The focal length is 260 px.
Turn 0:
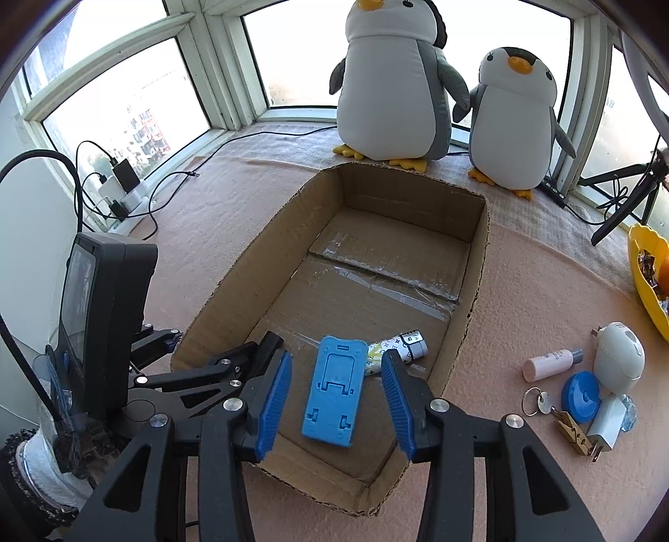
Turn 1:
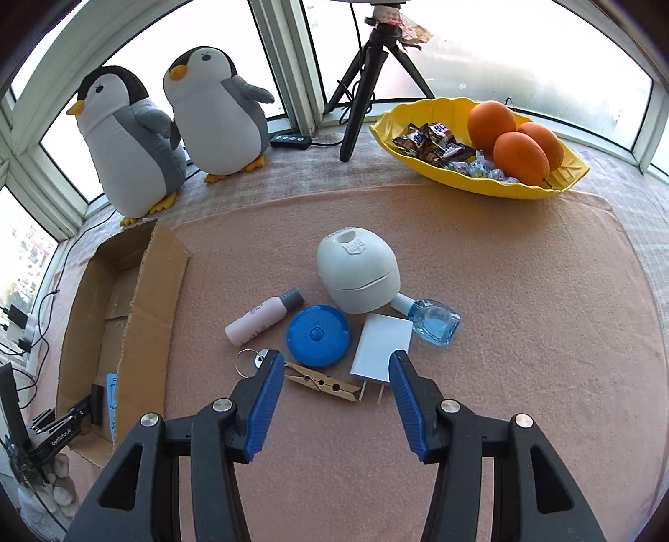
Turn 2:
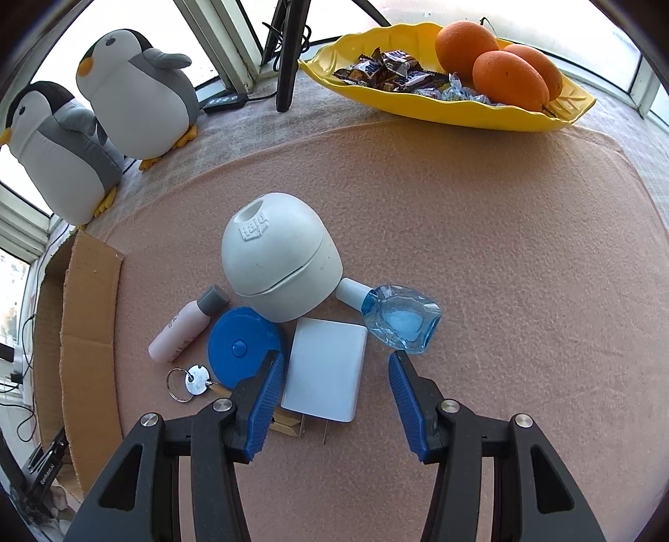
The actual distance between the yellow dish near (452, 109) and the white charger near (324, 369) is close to 16.7 centimetres.
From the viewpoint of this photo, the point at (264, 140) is 20.7 centimetres away.
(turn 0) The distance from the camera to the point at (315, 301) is 23.4 centimetres.
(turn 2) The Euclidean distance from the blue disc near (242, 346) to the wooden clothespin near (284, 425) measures 4.9 centimetres.
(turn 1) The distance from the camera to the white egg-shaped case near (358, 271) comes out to 16.2 centimetres.
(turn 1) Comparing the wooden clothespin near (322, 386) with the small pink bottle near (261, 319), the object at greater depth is the small pink bottle.
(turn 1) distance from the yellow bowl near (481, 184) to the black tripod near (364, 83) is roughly 17.9 centimetres
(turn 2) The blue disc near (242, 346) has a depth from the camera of 13.5 centimetres.
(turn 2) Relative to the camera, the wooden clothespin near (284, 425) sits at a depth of 12.0 centimetres.
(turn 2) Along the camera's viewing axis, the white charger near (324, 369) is 11.3 centimetres out.
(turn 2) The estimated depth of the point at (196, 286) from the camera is 17.0 centimetres.
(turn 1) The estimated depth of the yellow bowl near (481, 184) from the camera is 19.4 centimetres.
